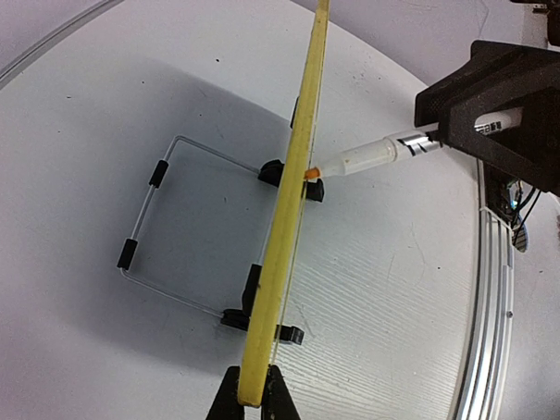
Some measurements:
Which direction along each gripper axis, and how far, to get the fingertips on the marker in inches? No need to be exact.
2 inches to the right, then 3 inches up, then 2 inches forward
